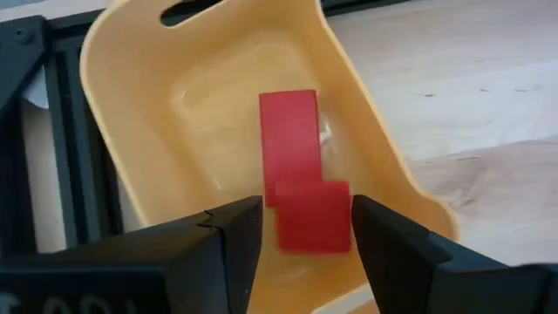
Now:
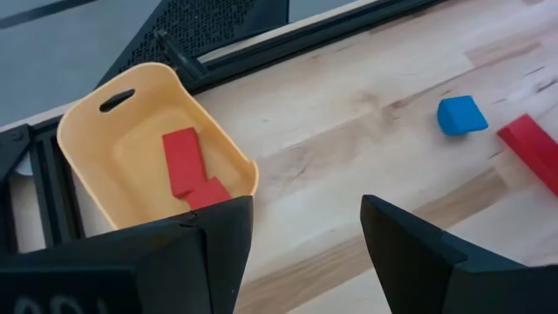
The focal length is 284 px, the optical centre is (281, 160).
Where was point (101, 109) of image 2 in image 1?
[163, 17]
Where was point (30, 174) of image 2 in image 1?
[46, 106]
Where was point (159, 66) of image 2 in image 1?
out of view
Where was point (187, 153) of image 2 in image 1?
[299, 131]
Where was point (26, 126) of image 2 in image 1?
[40, 19]
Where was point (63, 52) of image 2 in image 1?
out of view
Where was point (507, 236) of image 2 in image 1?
out of view
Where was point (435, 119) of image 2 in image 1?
out of view
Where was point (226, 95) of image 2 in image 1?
[371, 31]
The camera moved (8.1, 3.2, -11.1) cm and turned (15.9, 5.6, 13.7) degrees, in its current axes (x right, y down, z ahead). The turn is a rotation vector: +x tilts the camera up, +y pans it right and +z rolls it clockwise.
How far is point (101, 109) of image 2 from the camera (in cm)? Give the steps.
Same point in image 1: (163, 17)
Lens distortion: small
Without the rotation = (163, 17) rotated by (-15.9, -5.6, -13.7) degrees = (119, 134)
Disparity in y = 134 - 109 = 25 px
Pixels from centre = 134 - 160 = -26 px
Depth = (focal length * move down - pixels from centre * move ahead) / disparity = (284 * 3.2 - (-26) * (-11.1)) / 25 = (908.8 - 288.6) / 25 = 620.2 / 25 = 24.8 cm
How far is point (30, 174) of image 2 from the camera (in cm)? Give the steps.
Same point in image 1: (46, 106)
Lens distortion: small
Without the rotation = (46, 106) rotated by (-15.9, -5.6, -13.7) degrees = (-6, 251)
Disparity in y = 251 - 174 = 77 px
Pixels from centre = 251 - 160 = 91 px
Depth = (focal length * move down - pixels from centre * move ahead) / disparity = (284 * 3.2 - 91 * (-11.1)) / 77 = (908.8 - (-1010.1)) / 77 = 1918.9 / 77 = 24.9 cm
